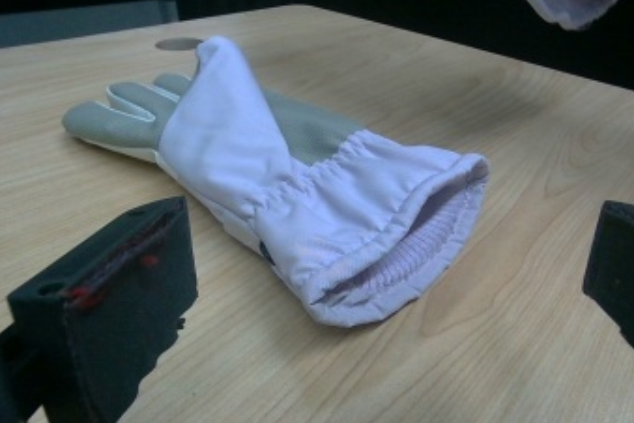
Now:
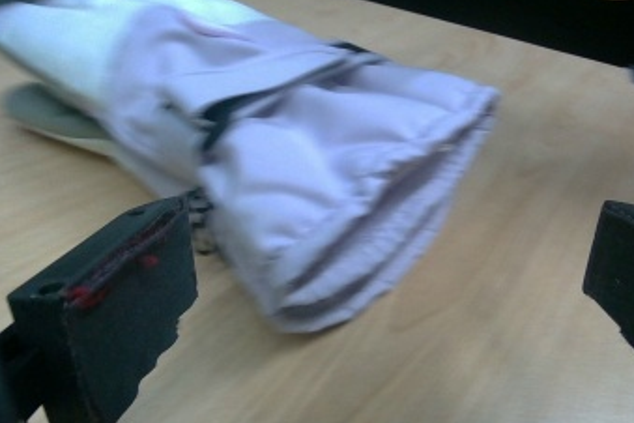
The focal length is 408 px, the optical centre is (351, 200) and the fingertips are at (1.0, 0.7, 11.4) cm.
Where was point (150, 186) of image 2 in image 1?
[196, 190]
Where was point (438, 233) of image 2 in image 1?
[466, 246]
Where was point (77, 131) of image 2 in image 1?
[125, 142]
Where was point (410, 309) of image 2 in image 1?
[438, 317]
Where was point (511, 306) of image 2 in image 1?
[535, 318]
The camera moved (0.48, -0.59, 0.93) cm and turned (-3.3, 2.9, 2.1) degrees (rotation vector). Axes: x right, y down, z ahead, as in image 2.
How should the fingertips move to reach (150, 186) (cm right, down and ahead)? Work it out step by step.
Match in image 1: (196, 190)
Lens distortion: small
Without the rotation = (196, 190) rotated by (3.3, -2.9, -2.1) degrees = (171, 172)
Shift in x = 171 - 150 = 21 px
Pixels from centre = 171 - 351 = -180 px
Depth = (focal length * move right - pixels from centre * move ahead) / shift = (408 * 0.48 - (-180) * 0.93) / 21 = (195.84 - (-167.4)) / 21 = 363.24 / 21 = 17.3 cm
Right of the camera = (x - centre x) * depth / focal length = (150 - 351) * 17.3 / 408 = -8.5 cm
Down from the camera = (y - centre y) * depth / focal length = (186 - 200) * 17.3 / 408 = -0.6 cm
Offset = (right, down, depth) - fingertips = (-8.5, -0.6, 17.3) - (1.0, 0.7, 11.4) = (-9.5, -1.3, 5.9) cm
Between the fingers? no
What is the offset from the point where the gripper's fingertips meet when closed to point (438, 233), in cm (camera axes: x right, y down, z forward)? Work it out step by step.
Match in image 1: (466, 246)
Lens distortion: small, but the parallax is too slight for a reliable depth
Depth by eye ≈ 19.0 cm
Right of the camera = (x - centre x) * depth / focal length = (438 - 351) * 19.0 / 408 = 4.1 cm
Down from the camera = (y - centre y) * depth / focal length = (233 - 200) * 19.0 / 408 = 1.5 cm
Offset = (right, down, depth) - fingertips = (4.1, 1.5, 19.0) - (1.0, 0.7, 11.4) = (3.1, 0.8, 7.6) cm
Between the fingers? no
